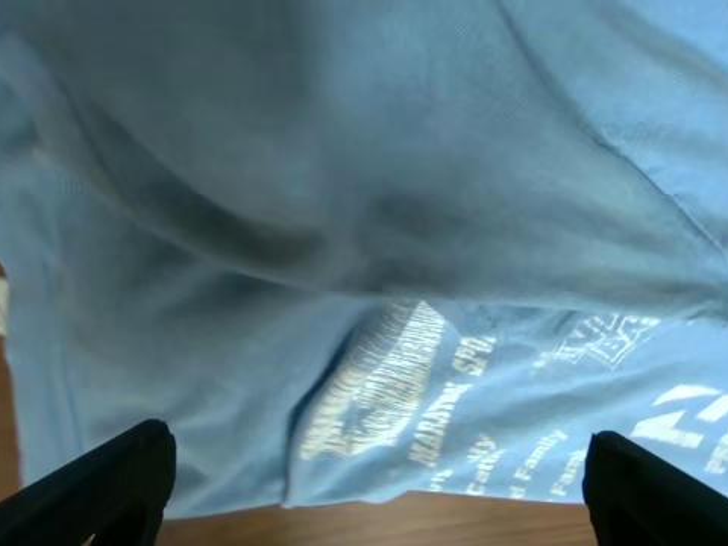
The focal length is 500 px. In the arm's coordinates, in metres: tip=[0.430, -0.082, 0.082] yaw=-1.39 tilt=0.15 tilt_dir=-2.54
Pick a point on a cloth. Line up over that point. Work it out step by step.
Cloth: at (407, 237)
Spot straight below the gripper: (366, 232)
Error right in the image ≈ 0.014 m
Error up in the image ≈ -0.003 m
Image right, in the arm's axes = (cos(yaw), sin(yaw)) = (cos(-1.39), sin(-1.39)) = (0.180, -0.984)
Image up, in the arm's axes = (-sin(yaw), cos(yaw)) = (0.984, 0.180)
Move = error right × image right + error up × image up = 0.014 × (0.180, -0.984) + (-0.003) × (0.984, 0.180) = (0.000, -0.014) m
Target = tip + move = (0.430, -0.082) + (0.000, -0.014) = (0.430, -0.096) m
Distance to move = √(0.000² + (-0.014)²) = 0.014 m
Already lined up (within 0.02 m)? 0.014 < 0.02, so yes
